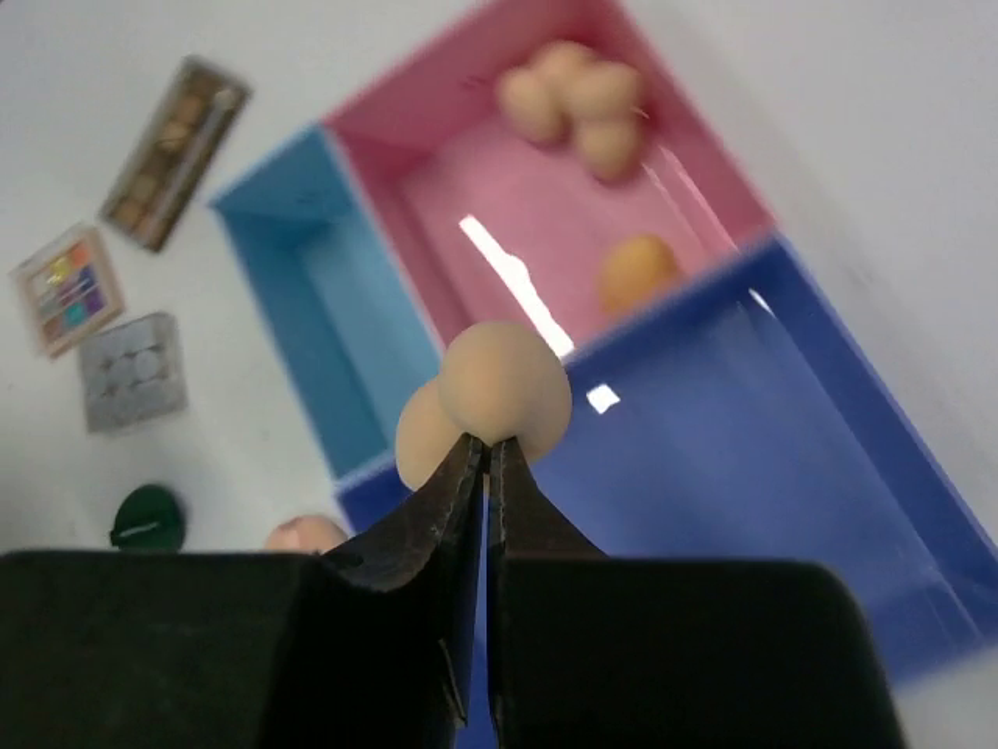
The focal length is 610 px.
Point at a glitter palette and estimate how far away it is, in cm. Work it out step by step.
Pixel: (130, 365)
Edge pixels: (125, 325), (138, 422)
Span in pixels = sqrt((138 - 125)^2 + (422 - 325)^2) = 98 px
True span ≈ 6.5 cm
Depth = focal length * true span / span in pixels = 610 * 6.5 / 98 = 40.5 cm
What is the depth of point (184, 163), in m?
0.41
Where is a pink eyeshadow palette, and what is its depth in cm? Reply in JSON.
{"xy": [67, 284], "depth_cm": 42.4}
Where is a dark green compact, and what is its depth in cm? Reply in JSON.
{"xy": [150, 523], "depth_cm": 37.9}
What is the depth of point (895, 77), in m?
0.30
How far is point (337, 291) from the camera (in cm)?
36.9
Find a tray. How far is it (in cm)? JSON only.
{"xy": [465, 195], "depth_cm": 35.4}
